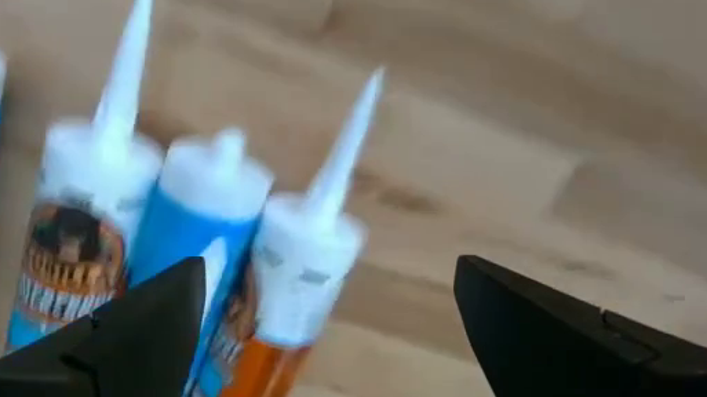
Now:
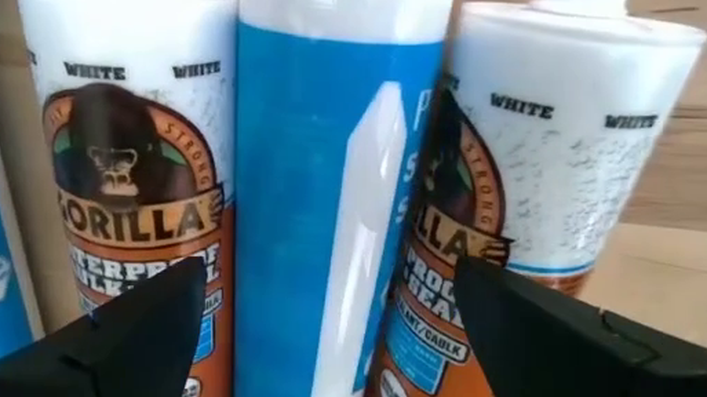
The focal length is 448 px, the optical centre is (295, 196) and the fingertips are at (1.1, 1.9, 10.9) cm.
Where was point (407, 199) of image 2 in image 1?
[225, 294]
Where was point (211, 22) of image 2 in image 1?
[144, 178]
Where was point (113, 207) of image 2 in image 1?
[62, 263]
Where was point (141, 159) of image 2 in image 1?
[86, 243]
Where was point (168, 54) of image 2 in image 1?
[119, 191]
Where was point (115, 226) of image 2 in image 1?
[59, 273]
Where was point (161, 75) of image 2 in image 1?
[112, 202]
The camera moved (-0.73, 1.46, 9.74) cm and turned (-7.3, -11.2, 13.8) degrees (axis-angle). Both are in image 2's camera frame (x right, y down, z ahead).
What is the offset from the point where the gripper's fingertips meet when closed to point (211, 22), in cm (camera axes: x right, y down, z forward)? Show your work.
In image 1: (144, 178)
Lens distortion: small
Corrected for the turn = (144, 178) rotated by (7.3, 11.2, -13.8) degrees = (228, 148)
Disparity in y = 148 - 22 = 126 px
Pixels from centre = 148 - 196 = -48 px
Depth = (focal length * move down - pixels from centre * move ahead) / disparity = (448 * 1.46 - (-48) * 9.74) / 126 = (654.08 - (-467.52)) / 126 = 1121.6 / 126 = 8.9 cm
Right of the camera = (x - centre x) * depth / focal length = (211 - 295) * 8.9 / 448 = -1.7 cm
Down from the camera = (y - centre y) * depth / focal length = (22 - 196) * 8.9 / 448 = -3.5 cm
From the fingertips = (right, down, depth) - fingertips = (-1.7, -3.5, 8.9) - (1.1, 1.9, 10.9) = (-2.8, -5.4, -2.0) cm
Is that point where the fingertips would close? no
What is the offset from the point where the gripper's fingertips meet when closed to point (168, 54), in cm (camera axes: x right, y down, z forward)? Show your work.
In image 1: (119, 191)
Lens distortion: small
Corrected for the turn = (119, 191) rotated by (7.3, 11.2, -13.8) degrees = (210, 166)
Disparity in y = 166 - 54 = 112 px
Pixels from centre = 166 - 196 = -30 px
Depth = (focal length * move down - pixels from centre * move ahead) / disparity = (448 * 1.46 - (-30) * 9.74) / 112 = (654.08 - (-292.2)) / 112 = 946.28 / 112 = 8.4 cm
Right of the camera = (x - centre x) * depth / focal length = (168 - 295) * 8.4 / 448 = -2.4 cm
Down from the camera = (y - centre y) * depth / focal length = (54 - 196) * 8.4 / 448 = -2.7 cm
From the fingertips = (right, down, depth) - fingertips = (-2.4, -2.7, 8.4) - (1.1, 1.9, 10.9) = (-3.5, -4.6, -2.5) cm
Is that point where the fingertips would close? no
